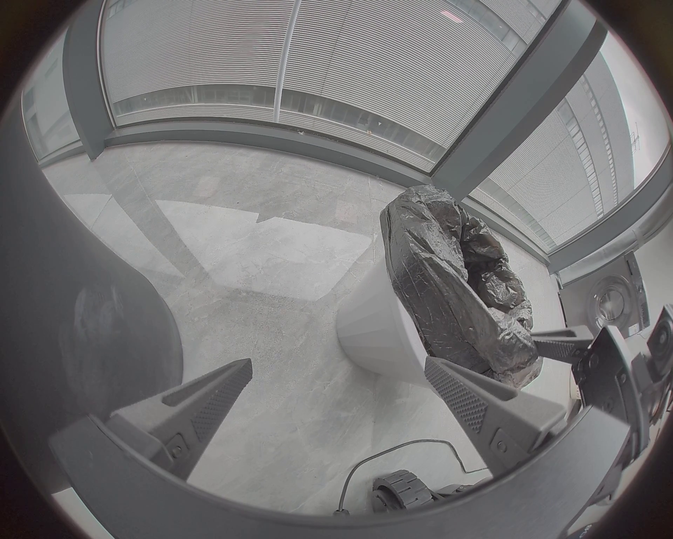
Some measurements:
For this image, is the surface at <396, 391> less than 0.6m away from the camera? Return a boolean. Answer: True
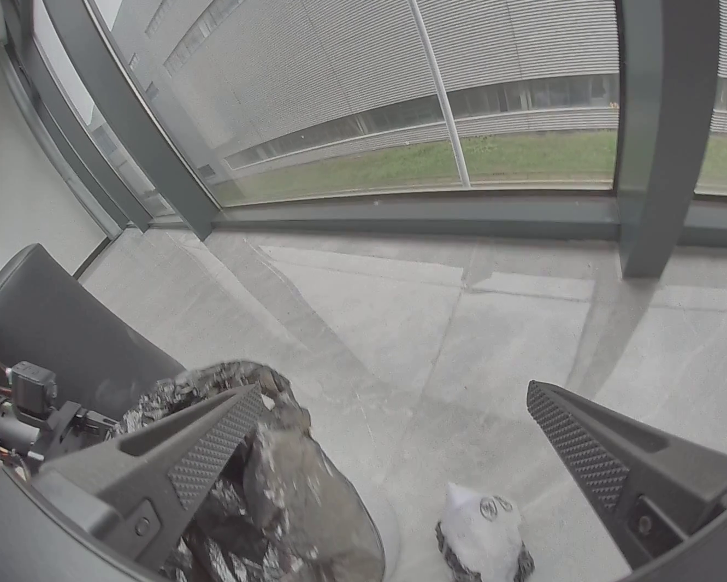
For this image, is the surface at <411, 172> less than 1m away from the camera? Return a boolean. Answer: True
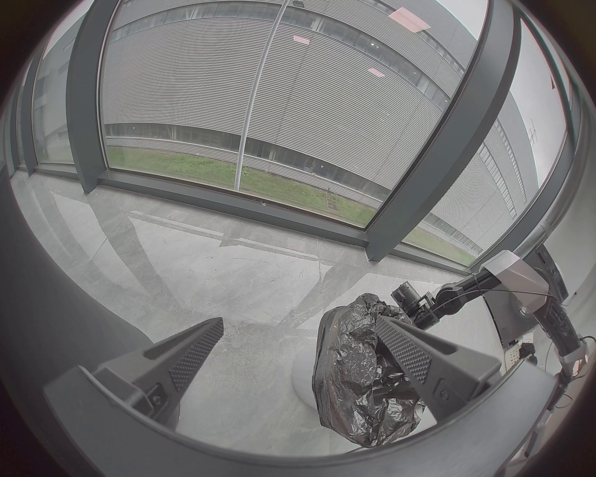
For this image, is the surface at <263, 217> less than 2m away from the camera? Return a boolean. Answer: True
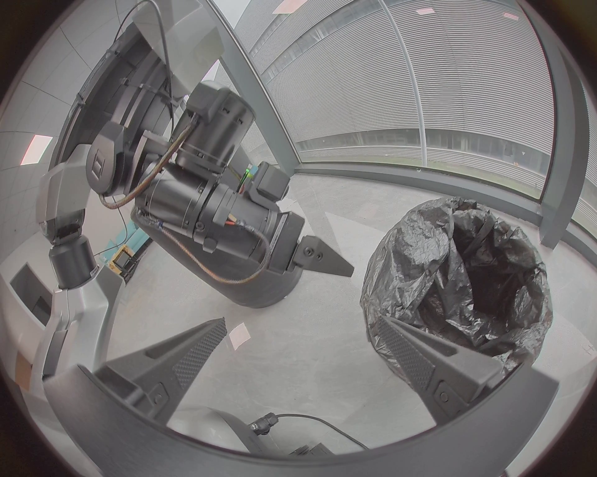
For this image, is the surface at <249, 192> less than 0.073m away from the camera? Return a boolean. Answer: False
